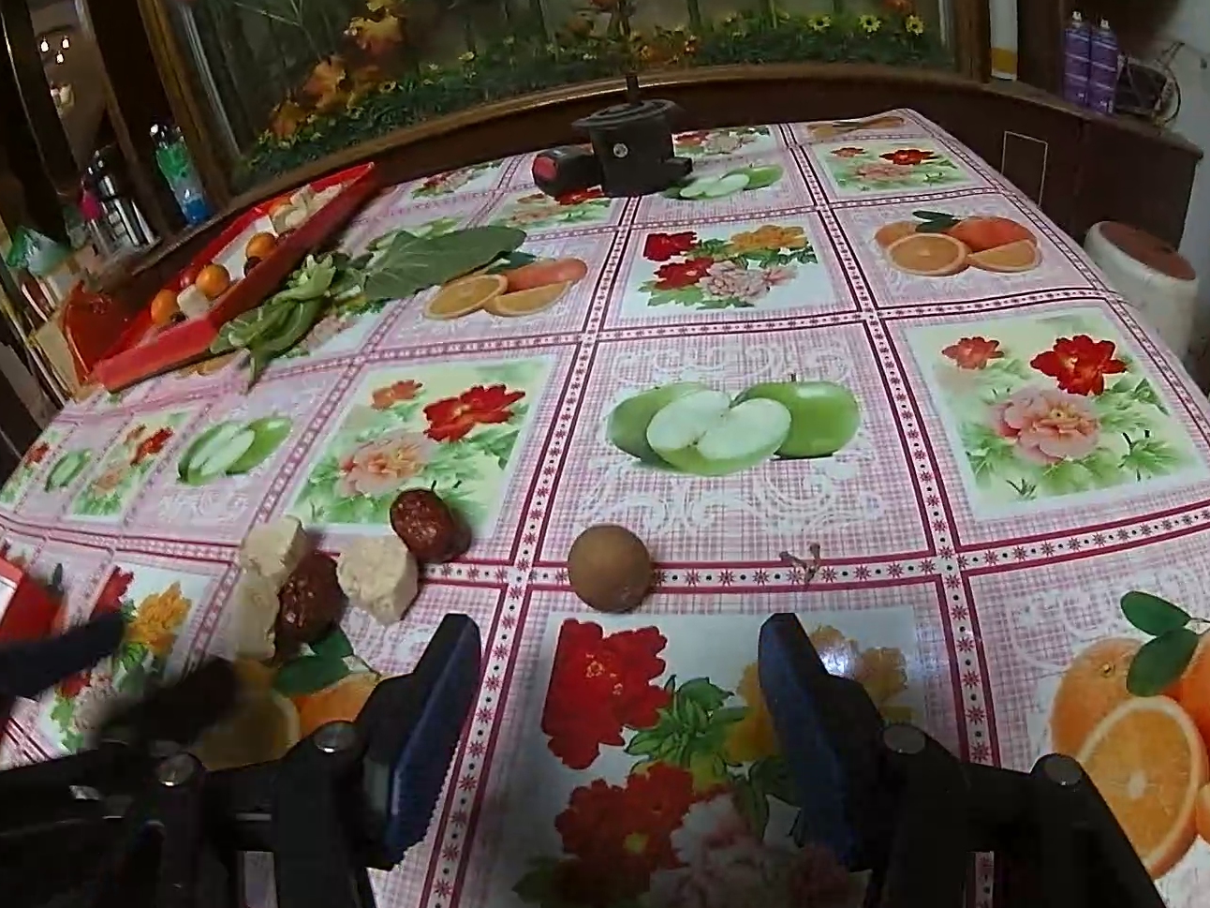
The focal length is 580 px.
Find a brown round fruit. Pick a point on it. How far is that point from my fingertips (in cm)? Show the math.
Where the fingertips would meet: at (620, 640), depth ~ 12.9 cm
Brown round fruit: at (610, 567), depth ~ 12.1 cm
Forward = object depth - fingertip depth = 12.1 - 12.9 = -0.8 cm
Right of the fingertips ~ -0.2 cm
Down from the fingertips ~ -1.8 cm
Straight-line distance = sqrt(forward**2 + right**2 + down**2) = sqrt((-0.8)**2 + (-0.2)**2 + (-1.8)**2) = 2.0 cm
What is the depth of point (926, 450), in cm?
14.1
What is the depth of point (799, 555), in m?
0.131
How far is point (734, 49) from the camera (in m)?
0.777
